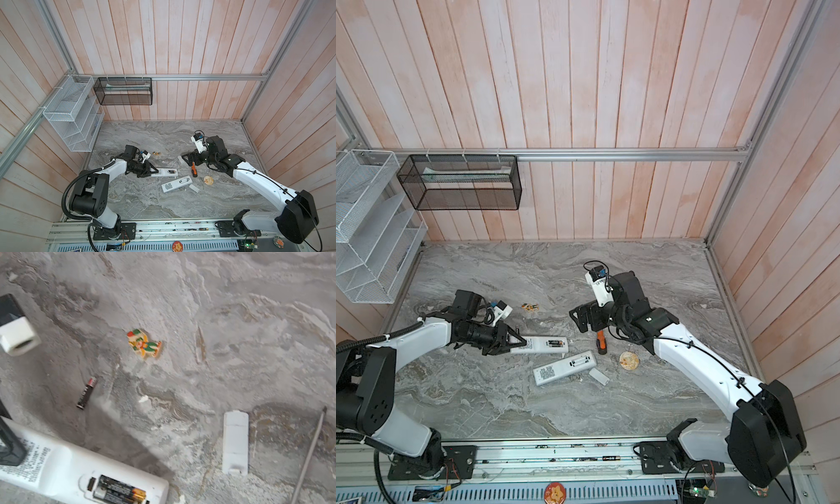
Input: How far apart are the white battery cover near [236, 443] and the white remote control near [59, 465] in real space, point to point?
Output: 174 millimeters
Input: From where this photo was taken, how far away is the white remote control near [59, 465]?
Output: 250 millimeters
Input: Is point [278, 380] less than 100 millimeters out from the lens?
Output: no
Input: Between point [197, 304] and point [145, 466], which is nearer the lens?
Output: point [145, 466]
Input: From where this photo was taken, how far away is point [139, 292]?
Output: 402 millimeters
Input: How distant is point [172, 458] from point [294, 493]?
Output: 121 millimeters
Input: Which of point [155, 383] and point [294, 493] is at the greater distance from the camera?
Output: point [155, 383]
